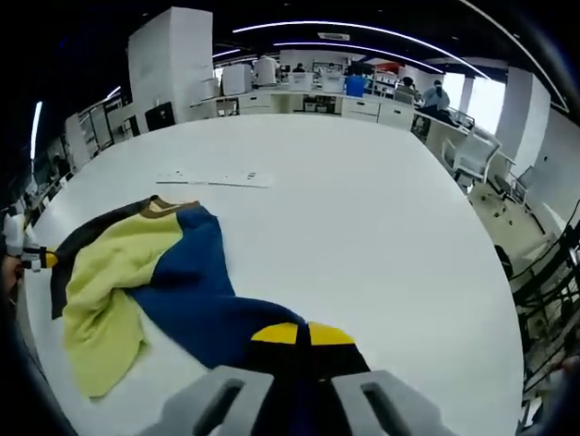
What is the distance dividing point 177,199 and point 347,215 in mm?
302

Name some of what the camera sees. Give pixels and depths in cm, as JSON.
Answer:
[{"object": "blue sleeve", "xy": [201, 291], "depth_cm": 17.8}, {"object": "white strip", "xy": [215, 179], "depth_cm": 36.6}]

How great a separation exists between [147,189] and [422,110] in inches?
102.59

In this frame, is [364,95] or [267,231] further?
[364,95]

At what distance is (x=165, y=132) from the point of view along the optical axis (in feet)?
2.672

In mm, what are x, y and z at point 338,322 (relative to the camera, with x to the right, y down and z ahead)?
(46, 99, 161)

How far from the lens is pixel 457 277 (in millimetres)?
181

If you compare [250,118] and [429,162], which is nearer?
[429,162]

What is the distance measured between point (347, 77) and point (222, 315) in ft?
7.647

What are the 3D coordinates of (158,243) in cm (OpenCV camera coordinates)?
(-19.2, 3.3, 23.4)

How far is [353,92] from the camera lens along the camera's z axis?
1748 mm

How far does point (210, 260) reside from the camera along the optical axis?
0.680 ft

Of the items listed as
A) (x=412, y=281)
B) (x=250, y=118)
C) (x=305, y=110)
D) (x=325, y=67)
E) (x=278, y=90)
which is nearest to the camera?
(x=412, y=281)

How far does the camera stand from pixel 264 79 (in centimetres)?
303.4

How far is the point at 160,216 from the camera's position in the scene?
270mm

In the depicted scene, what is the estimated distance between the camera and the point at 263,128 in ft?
2.055

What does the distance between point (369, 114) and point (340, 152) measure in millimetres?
1725

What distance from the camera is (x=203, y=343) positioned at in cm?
12.6
